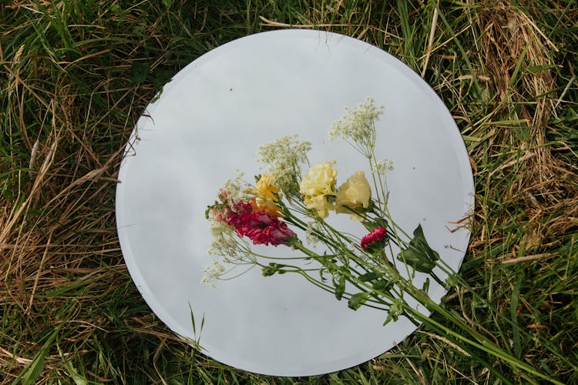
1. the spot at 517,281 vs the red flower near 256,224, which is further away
the spot at 517,281
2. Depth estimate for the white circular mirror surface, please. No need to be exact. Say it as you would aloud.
one hundred thirty-five centimetres
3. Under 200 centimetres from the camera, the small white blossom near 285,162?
yes
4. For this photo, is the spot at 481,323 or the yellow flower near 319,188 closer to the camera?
the yellow flower near 319,188
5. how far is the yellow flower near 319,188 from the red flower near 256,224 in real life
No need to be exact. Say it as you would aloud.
ten centimetres
